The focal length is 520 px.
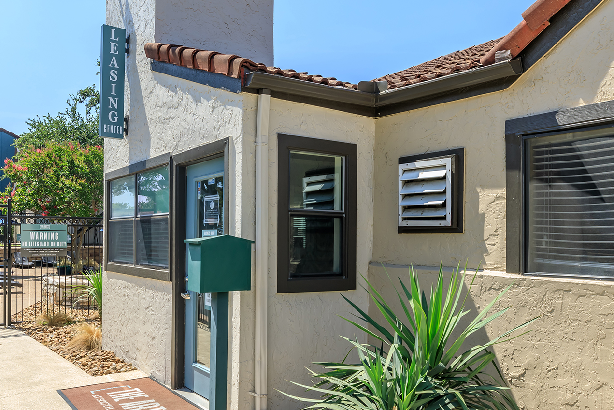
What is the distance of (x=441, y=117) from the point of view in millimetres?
4830

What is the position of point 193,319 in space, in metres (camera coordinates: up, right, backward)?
(-1.26, -1.26, -5.59)

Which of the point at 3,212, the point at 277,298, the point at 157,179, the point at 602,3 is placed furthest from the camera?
the point at 3,212

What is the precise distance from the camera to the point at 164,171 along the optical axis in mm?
6102

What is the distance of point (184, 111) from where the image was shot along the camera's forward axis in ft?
18.4

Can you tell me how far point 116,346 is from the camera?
7.07m

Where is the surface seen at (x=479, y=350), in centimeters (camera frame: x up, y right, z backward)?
(-106, 125, -380)

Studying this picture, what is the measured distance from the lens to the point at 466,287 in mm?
4425

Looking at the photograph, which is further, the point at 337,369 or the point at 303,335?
the point at 303,335

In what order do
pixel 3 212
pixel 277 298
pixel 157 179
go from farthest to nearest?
pixel 3 212 > pixel 157 179 > pixel 277 298

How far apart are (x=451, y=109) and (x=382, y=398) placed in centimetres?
260

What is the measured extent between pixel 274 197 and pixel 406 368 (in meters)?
1.94

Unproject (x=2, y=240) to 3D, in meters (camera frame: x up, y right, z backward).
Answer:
(-1.20, -10.49, -17.28)

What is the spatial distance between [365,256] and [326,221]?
21.8 inches

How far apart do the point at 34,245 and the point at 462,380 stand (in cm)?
814

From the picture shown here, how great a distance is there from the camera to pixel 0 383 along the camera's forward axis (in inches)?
225

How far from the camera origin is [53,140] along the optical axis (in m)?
28.2

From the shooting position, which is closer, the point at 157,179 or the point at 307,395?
the point at 307,395

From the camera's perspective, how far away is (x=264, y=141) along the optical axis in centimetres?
456

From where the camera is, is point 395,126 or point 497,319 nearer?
point 497,319

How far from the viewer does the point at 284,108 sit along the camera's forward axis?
4.76m

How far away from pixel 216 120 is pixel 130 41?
2813mm

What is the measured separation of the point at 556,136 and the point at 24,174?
22642 mm
